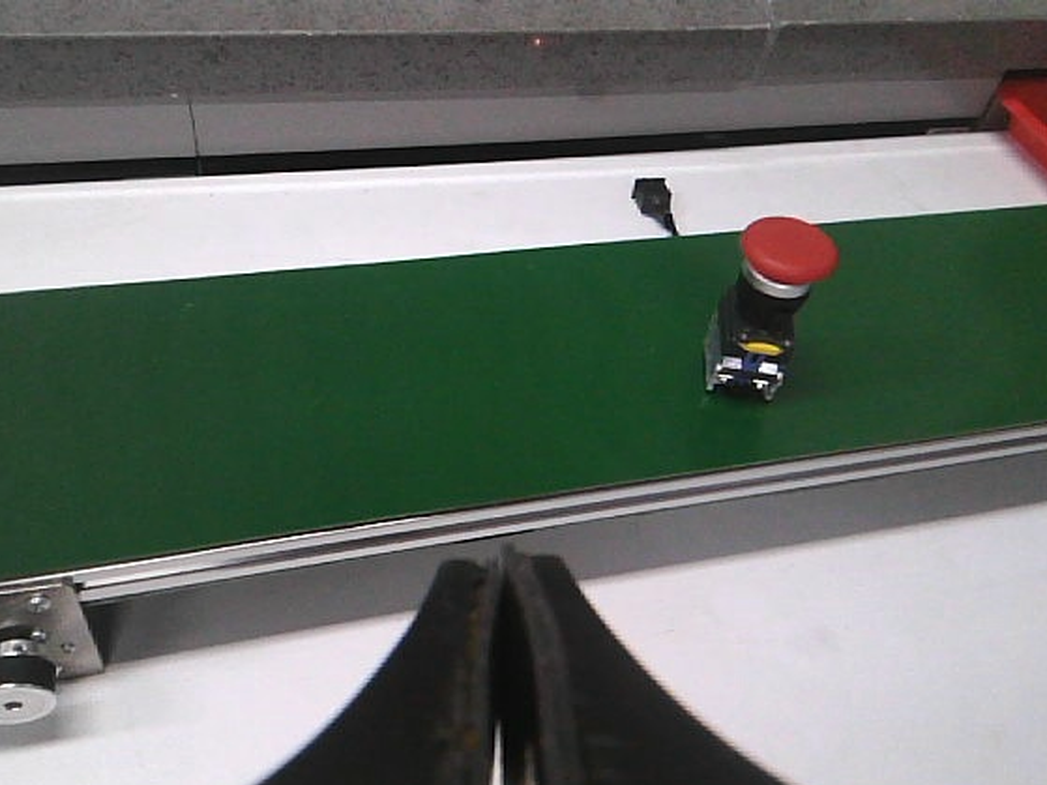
<question>Do you think the red button at pixel (787, 251) is narrow enough for the gripper fingers if they open to 20mm?</question>
<answer>no</answer>
<question>which way should the red button at pixel (787, 251) move sideways to be horizontally centered in the image? one word please.</question>
<answer>left</answer>
